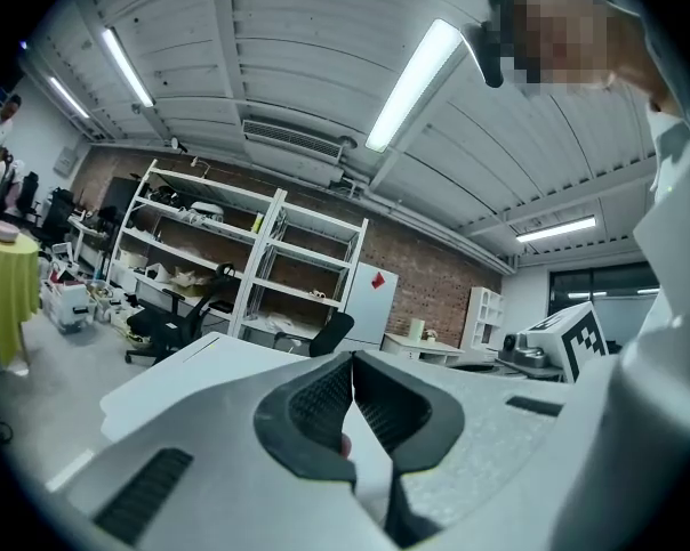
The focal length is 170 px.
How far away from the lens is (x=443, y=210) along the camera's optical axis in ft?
8.530

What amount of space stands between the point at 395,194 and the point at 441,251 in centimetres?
137.4

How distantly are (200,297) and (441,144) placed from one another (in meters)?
3.148

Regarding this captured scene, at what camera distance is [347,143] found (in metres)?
1.430

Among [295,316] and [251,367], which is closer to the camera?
[251,367]

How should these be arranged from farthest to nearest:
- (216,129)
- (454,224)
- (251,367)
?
(454,224) > (216,129) > (251,367)

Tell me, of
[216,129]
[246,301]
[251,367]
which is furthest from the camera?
[216,129]

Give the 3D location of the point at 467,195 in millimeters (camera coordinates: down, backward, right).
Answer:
(-1121, -1987, 1742)

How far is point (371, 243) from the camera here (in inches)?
104.66

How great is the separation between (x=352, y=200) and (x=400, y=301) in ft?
5.825

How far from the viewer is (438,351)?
84.40 inches

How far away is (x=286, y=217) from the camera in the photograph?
2129mm

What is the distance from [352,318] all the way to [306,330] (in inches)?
35.68

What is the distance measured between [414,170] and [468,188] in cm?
82.4

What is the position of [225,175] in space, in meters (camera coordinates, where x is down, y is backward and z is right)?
(-1.569, -2.166, -1.900)

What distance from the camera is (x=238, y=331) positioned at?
1.538 metres

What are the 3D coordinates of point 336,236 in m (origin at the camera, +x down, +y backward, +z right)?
(-0.548, -2.384, -0.122)

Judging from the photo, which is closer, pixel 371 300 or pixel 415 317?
pixel 371 300

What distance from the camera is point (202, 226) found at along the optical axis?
1.926 meters

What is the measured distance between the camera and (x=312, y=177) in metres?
2.249

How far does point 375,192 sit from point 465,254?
226.3cm

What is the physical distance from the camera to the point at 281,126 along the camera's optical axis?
1.666 metres

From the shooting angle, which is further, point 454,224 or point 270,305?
point 454,224
